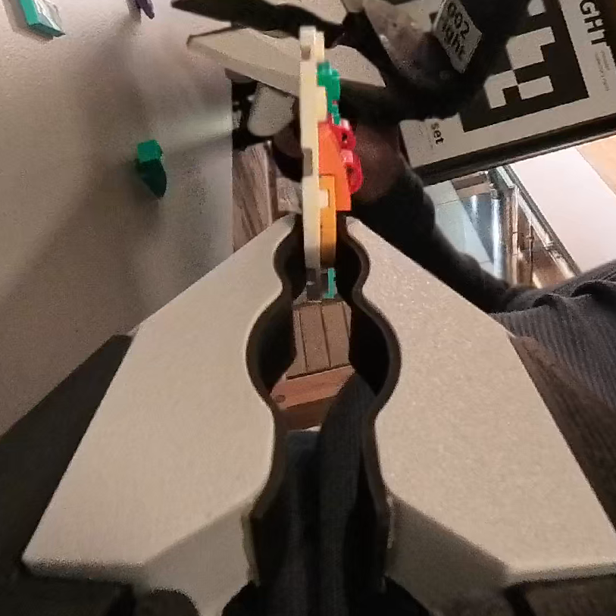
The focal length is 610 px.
[INFO] depth to point x=125, y=202: 19 centimetres
[INFO] viewer distance to the model at x=318, y=142: 12 centimetres
[INFO] point x=510, y=323 observed depth: 35 centimetres
[INFO] distance camera to point x=186, y=85: 32 centimetres
[INFO] point x=600, y=305 depth (from camera): 34 centimetres
